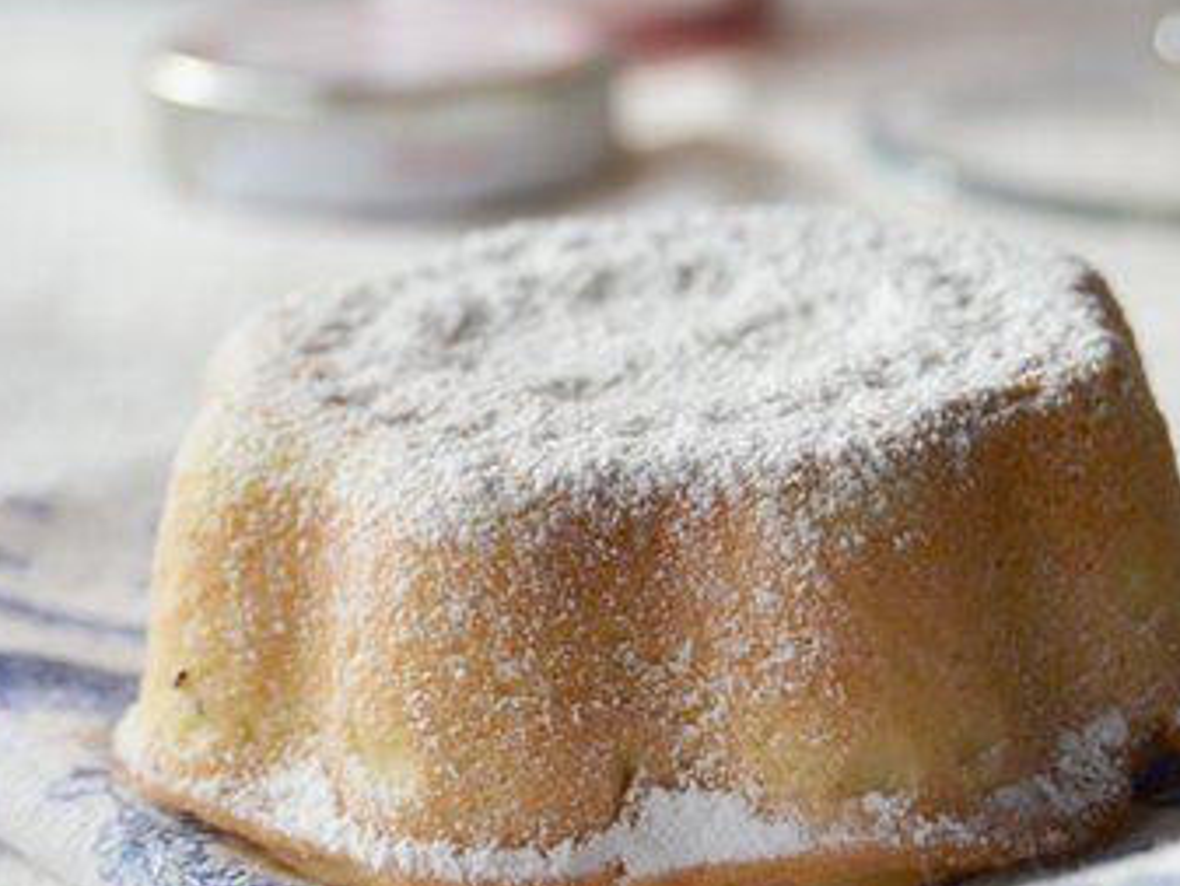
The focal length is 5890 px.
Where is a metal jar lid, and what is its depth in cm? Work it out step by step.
Location: (383, 106)
Edge pixels: (152, 106), (611, 106)
Size in the image = 611 - 152 = 459 px
True size ≈ 6.8 cm
Depth = focal length * true size / size in the image = 5890 * 6.8 / 459 = 87.3 cm
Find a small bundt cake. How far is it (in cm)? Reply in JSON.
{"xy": [677, 576], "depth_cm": 57.8}
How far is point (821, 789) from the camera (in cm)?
57.4
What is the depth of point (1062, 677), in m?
0.59
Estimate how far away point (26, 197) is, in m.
0.88
